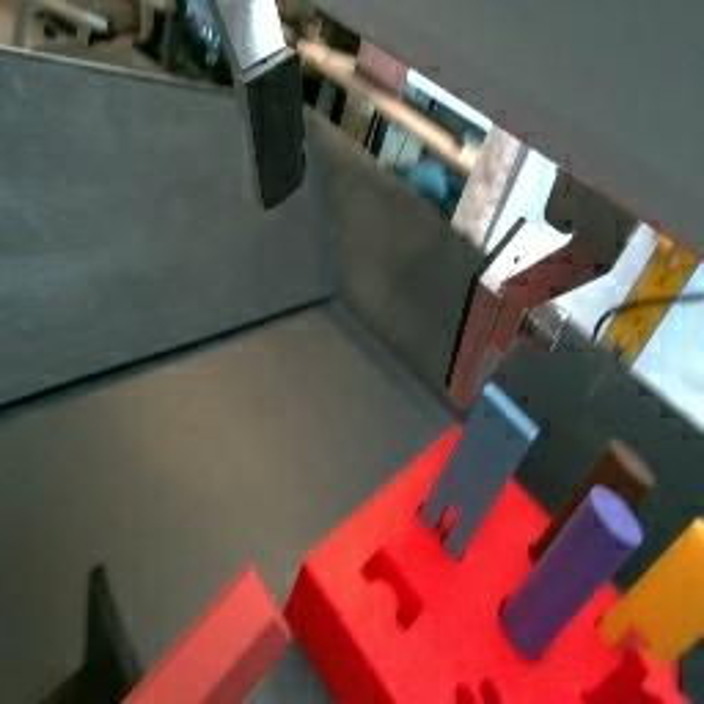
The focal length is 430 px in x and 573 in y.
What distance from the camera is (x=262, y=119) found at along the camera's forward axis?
0.146m

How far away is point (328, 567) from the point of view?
0.282 m

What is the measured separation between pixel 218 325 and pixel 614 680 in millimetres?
405

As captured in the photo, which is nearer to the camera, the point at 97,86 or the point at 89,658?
the point at 89,658

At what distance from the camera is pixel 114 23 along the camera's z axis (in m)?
2.063

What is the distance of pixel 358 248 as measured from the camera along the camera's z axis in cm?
60.0

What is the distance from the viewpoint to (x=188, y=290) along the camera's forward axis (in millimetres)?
440

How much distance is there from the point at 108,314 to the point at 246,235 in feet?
0.584

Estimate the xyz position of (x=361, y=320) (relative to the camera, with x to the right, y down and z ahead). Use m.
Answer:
(0.025, -0.033, 0.601)

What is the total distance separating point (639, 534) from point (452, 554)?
0.405 ft

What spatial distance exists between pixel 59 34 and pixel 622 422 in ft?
6.653

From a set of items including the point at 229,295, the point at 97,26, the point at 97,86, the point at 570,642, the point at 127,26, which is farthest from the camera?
the point at 127,26

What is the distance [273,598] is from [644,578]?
0.274 meters

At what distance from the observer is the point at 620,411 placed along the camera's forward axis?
45.3 centimetres

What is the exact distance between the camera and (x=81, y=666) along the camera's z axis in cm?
24.0

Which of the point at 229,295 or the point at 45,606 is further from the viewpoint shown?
the point at 229,295

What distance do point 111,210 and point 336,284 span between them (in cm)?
30.6

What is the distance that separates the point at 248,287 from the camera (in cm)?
50.1

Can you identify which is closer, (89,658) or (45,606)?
(89,658)

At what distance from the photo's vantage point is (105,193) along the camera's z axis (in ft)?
1.277

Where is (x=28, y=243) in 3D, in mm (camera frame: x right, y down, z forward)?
(-251, -65, 338)

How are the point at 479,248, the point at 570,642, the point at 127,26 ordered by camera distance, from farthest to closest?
1. the point at 127,26
2. the point at 479,248
3. the point at 570,642

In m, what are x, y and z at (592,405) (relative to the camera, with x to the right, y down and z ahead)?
(0.272, 0.044, 0.466)
